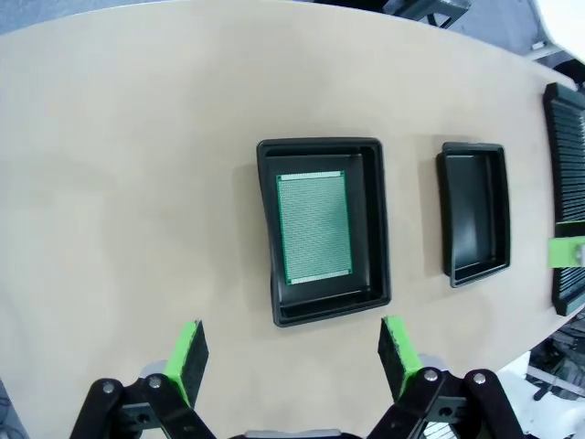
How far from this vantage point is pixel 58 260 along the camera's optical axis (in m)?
0.281

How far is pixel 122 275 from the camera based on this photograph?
0.996ft

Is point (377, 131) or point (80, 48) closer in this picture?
point (80, 48)

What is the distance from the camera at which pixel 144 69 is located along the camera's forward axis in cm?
29.7

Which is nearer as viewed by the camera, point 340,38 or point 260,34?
point 260,34

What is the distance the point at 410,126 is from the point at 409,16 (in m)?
1.075

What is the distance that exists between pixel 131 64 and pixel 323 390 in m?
0.441

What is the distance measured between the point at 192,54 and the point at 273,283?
25.8 centimetres

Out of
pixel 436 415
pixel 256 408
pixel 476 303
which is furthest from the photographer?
pixel 476 303

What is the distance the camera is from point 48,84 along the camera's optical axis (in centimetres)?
26.3

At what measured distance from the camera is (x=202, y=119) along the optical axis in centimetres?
31.9

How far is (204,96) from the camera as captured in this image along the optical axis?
318 mm

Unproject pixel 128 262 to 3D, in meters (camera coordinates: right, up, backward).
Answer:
(-0.166, -0.038, -0.305)

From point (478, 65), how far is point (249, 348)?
53.8 cm

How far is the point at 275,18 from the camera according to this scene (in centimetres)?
33.5

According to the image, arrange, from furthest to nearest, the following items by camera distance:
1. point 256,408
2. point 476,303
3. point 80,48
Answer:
point 476,303, point 256,408, point 80,48

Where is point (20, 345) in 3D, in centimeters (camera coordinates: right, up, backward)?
(-31.2, -13.9, -26.5)

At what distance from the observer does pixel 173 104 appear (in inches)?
12.17

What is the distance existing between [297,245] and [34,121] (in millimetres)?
325

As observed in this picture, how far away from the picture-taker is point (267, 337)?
353mm

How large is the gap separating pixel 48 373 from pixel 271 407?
272 mm

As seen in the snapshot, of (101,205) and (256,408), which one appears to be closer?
(101,205)

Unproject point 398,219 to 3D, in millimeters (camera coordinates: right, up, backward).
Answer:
(132, 6, -396)
